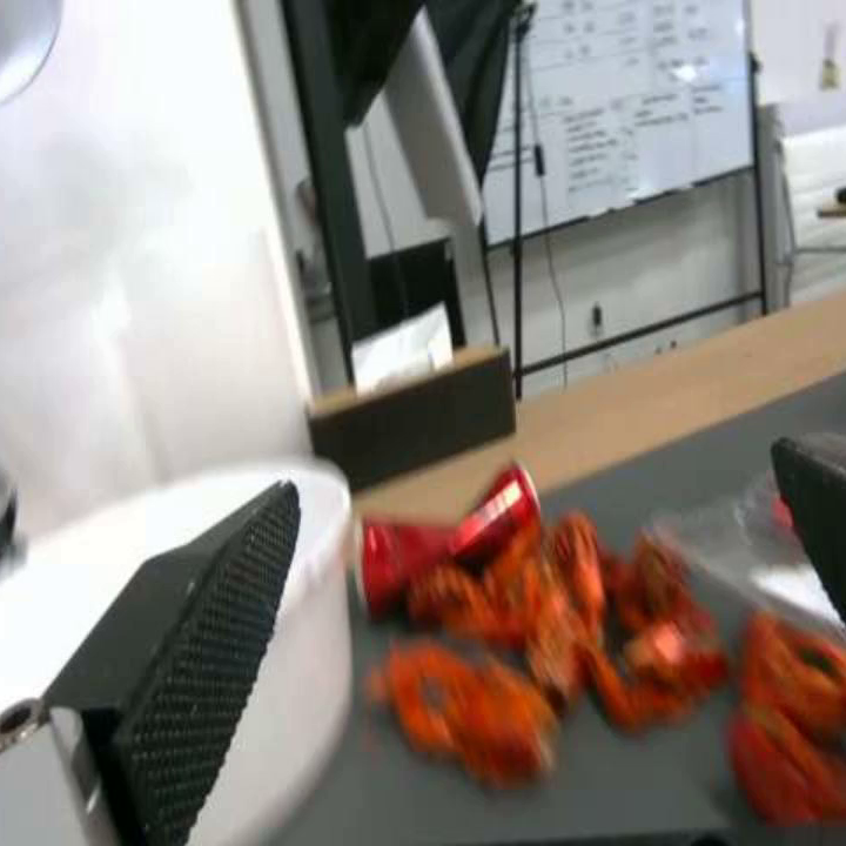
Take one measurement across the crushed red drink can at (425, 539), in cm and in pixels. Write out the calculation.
Actual span ≈ 13.2 cm
Edges: (356, 576), (532, 484)
Apparent span = √((532 − 356)² + (576 − 484)²) = 199 px
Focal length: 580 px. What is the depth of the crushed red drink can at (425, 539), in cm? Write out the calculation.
Depth = focal length × actual span / apparent span = 580 × 13.2 / 199 = 38.5 cm
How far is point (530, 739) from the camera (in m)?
0.255
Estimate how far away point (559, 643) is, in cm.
30.0
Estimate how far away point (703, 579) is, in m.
0.343
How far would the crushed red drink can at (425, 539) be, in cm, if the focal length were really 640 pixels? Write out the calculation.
Depth = focal length × actual span / apparent span = 640 × 13.2 / 199 = 42.5 cm
